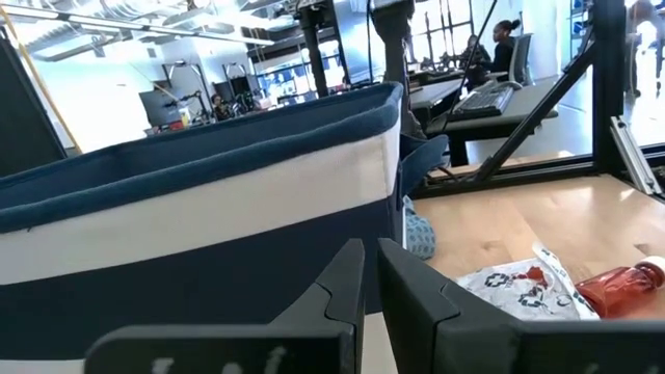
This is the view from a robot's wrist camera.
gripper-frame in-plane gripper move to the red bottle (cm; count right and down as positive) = 27.2, 15.1
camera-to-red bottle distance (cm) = 33.0
